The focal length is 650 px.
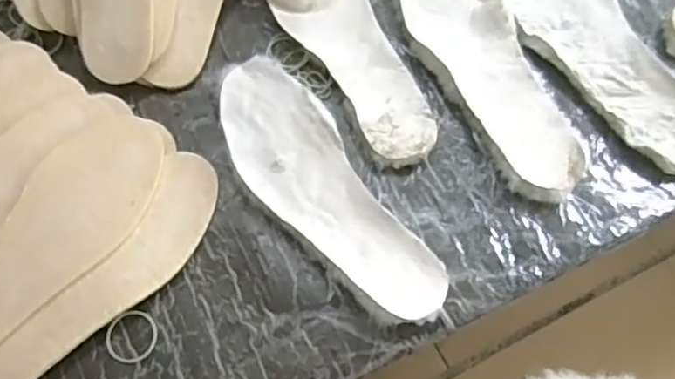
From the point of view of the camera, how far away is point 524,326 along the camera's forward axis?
4.327 feet

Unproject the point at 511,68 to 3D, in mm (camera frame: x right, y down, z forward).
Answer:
(158, -110, 602)

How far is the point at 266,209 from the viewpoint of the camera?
21.82 inches

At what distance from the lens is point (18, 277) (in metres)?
0.519

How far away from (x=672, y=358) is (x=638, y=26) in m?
0.917

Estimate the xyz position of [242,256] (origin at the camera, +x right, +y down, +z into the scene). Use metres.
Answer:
(-0.082, 0.057, 0.552)

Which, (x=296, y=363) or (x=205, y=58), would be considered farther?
(x=205, y=58)

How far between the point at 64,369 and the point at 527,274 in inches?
15.12

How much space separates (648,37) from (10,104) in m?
0.588

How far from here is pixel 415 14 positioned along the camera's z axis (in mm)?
627

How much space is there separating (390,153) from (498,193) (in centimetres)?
10.0

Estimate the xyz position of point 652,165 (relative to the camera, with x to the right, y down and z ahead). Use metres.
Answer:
(0.271, -0.021, 0.573)

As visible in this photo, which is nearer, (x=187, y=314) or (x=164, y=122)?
(x=187, y=314)

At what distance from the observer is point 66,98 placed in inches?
22.37

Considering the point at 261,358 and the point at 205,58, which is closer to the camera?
the point at 261,358

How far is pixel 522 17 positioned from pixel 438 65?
0.103m

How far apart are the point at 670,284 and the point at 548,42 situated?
0.906 meters

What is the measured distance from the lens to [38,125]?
0.552m

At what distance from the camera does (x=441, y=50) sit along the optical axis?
2.037 ft

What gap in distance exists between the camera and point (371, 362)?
51.6 cm

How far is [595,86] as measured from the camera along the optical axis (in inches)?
23.45
